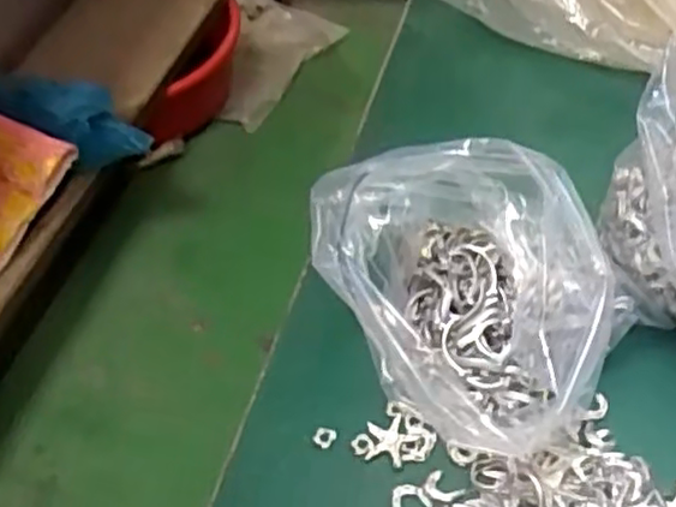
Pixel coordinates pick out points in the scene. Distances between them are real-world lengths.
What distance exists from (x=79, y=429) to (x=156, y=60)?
1.894 feet

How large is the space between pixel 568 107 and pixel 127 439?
0.884 metres

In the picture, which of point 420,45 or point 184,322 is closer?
point 420,45

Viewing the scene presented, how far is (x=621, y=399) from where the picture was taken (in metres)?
0.405

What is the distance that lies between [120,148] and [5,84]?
0.176m

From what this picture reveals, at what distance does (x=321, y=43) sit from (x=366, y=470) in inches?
54.91

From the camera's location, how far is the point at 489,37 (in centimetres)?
58.5

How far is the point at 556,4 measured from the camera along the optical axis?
543 mm

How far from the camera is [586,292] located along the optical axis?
0.354m

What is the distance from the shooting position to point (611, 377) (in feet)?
1.344

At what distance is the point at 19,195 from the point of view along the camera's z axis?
1153 mm

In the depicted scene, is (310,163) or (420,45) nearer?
(420,45)

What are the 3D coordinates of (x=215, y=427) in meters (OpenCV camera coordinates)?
(-0.175, 0.259, 1.208)

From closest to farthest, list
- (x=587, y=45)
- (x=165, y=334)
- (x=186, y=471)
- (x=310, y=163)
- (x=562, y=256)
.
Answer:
(x=562, y=256) → (x=587, y=45) → (x=186, y=471) → (x=165, y=334) → (x=310, y=163)

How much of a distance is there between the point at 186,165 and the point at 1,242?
458 mm

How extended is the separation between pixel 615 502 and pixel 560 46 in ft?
1.129

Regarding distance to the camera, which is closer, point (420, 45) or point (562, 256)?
point (562, 256)

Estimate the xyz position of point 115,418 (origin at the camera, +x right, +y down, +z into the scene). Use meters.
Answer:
(-0.319, 0.246, 1.227)

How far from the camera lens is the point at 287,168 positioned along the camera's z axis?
58.69 inches

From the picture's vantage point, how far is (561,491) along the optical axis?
0.365 meters

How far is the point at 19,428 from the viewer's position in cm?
121.9

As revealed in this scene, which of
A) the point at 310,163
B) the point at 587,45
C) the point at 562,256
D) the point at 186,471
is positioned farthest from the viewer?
the point at 310,163

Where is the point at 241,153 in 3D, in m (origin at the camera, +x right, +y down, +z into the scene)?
(-0.170, -0.185, 1.533)
